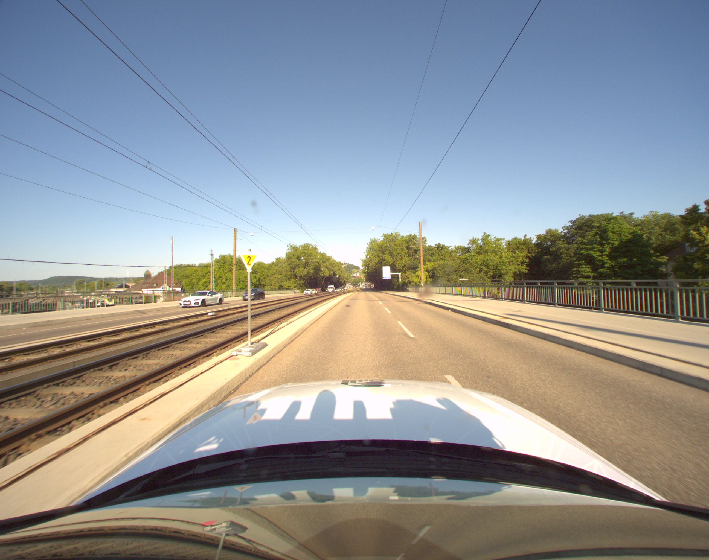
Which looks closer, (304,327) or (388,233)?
(304,327)

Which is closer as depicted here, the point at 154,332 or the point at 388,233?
the point at 154,332

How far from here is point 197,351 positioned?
601 cm

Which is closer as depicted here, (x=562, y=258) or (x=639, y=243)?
(x=639, y=243)

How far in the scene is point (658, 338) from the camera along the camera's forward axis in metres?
5.61

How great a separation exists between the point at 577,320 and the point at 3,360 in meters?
14.7

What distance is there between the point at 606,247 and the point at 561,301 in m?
29.0

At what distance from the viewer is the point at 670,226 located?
43880 mm

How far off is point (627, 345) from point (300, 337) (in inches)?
284

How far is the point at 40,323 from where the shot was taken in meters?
13.0

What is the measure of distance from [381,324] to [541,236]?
61.4 meters

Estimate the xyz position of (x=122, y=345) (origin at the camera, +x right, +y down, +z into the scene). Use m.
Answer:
(-5.51, 1.54, 6.16)

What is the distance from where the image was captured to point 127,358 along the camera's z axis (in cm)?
532

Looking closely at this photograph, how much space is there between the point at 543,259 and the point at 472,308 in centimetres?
4766

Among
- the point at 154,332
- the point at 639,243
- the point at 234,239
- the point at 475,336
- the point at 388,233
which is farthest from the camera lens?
the point at 388,233

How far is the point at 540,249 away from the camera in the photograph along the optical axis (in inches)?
2144

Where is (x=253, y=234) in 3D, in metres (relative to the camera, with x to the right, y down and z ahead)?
(-12.22, -4.98, 30.52)

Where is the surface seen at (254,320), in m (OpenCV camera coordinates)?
(-4.25, 1.69, 10.73)

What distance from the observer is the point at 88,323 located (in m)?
13.4

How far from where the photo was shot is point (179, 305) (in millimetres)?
23300

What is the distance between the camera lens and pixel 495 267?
189 feet

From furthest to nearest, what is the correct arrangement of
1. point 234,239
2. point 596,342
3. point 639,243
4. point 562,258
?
point 562,258 > point 234,239 > point 639,243 > point 596,342

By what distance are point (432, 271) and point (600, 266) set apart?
26319 mm
